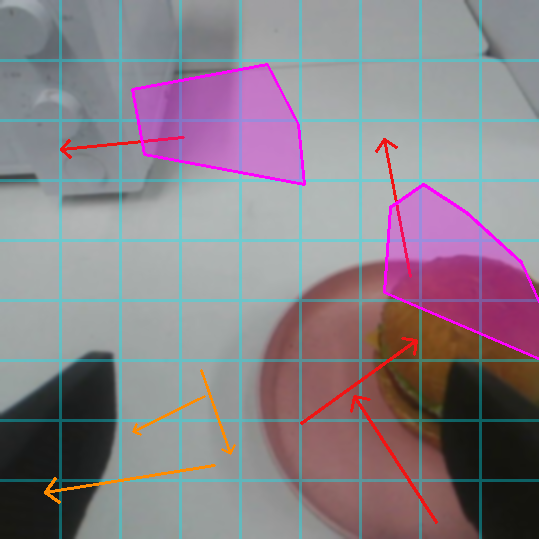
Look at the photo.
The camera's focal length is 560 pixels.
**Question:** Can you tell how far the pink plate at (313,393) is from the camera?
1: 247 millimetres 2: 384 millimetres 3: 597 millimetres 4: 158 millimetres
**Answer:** 2: 384 millimetres

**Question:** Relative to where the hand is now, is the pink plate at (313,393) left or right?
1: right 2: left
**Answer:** 1: right

